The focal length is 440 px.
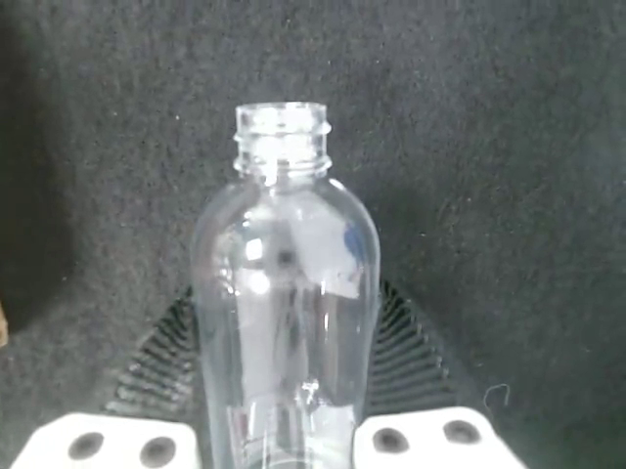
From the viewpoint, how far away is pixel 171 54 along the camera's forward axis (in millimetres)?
139

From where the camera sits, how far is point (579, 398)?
0.472 feet

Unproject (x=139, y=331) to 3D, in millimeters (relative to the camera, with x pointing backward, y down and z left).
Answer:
(-146, 33, 55)

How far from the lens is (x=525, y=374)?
0.144 meters

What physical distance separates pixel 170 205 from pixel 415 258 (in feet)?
0.266

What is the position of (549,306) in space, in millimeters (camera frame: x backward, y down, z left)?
(-142, 24, -77)

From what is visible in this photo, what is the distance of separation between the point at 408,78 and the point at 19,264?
0.453 feet

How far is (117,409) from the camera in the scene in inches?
3.30

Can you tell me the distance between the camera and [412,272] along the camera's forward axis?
143 mm

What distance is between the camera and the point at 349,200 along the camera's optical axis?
0.143m

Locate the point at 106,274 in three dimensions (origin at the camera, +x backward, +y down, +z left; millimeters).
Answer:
(-145, 14, 66)

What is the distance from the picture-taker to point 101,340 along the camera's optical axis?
14.6 centimetres

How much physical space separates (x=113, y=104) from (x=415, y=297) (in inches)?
4.49

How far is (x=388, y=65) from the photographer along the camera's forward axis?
0.138 meters

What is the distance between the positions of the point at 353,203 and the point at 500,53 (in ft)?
0.211

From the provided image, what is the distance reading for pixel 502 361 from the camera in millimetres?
143

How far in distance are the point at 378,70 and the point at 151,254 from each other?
0.306ft

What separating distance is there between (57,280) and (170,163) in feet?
0.174
